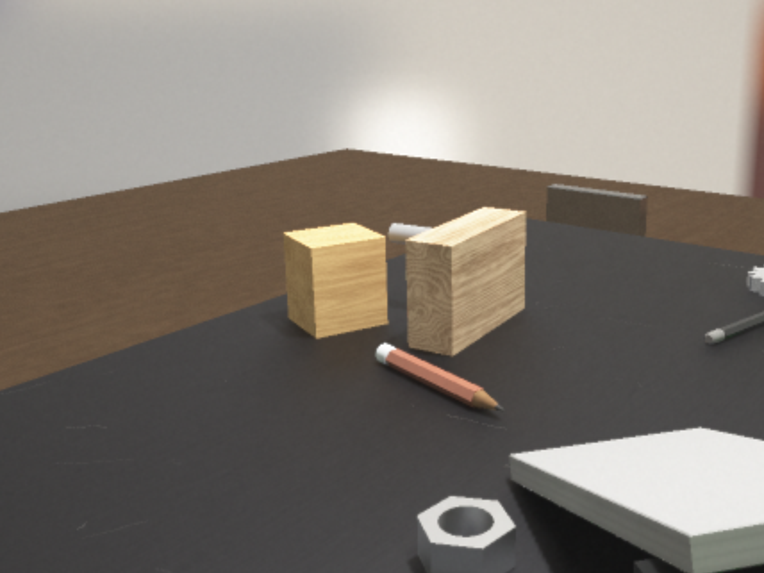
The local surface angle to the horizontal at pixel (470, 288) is 90 deg.
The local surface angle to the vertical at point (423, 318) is 0 deg.
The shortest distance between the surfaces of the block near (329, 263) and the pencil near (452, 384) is 55mm.
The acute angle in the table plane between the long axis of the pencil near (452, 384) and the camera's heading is 35 deg.
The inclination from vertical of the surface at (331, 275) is 0 deg.
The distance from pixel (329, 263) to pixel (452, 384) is 130mm.
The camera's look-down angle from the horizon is 17 deg.
